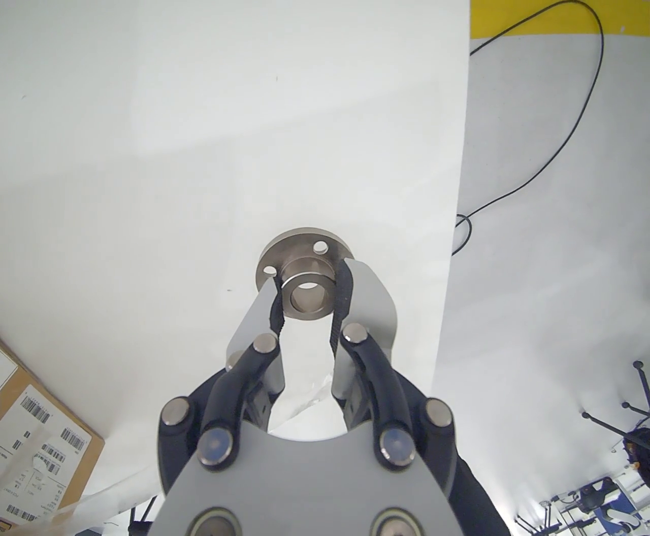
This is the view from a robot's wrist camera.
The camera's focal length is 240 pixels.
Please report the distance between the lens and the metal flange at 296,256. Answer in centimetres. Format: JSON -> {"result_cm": 12.5}
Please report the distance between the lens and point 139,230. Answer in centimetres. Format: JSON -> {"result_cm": 14.9}
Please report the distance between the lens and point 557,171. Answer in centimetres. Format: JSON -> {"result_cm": 73.3}
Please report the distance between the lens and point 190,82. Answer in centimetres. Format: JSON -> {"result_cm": 11.2}
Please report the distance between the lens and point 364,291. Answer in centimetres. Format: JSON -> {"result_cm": 10.4}
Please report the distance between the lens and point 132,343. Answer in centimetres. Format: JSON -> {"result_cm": 19.8}
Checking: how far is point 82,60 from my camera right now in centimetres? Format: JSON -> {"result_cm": 10.2}
